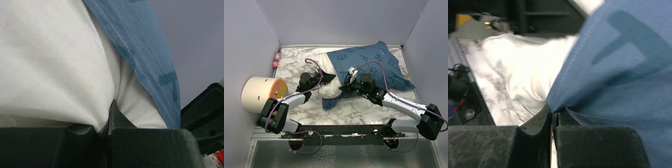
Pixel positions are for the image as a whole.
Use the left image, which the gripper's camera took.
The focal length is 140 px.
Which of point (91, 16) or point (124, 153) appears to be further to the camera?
point (91, 16)

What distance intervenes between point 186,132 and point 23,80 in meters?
0.08

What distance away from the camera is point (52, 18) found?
91 mm

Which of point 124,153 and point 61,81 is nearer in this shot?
point 124,153

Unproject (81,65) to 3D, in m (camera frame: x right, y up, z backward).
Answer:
(-0.021, 0.014, -0.092)

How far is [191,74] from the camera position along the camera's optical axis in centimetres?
67.9

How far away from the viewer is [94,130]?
0.07m

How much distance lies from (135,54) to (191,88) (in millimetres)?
688

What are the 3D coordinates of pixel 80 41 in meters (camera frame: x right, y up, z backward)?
(-0.023, 0.032, -0.097)

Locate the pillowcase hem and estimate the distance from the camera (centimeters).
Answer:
(140, 52), 13.3 centimeters

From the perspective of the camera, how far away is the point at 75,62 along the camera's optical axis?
9.0 cm

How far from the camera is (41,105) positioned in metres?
0.07

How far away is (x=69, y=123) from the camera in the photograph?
3.34 inches

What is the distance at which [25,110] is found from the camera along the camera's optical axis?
7.4 centimetres

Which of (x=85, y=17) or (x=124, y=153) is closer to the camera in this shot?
(x=124, y=153)

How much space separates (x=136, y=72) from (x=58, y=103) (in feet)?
0.26

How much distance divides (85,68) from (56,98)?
0.092 ft

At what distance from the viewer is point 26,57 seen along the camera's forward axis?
78mm
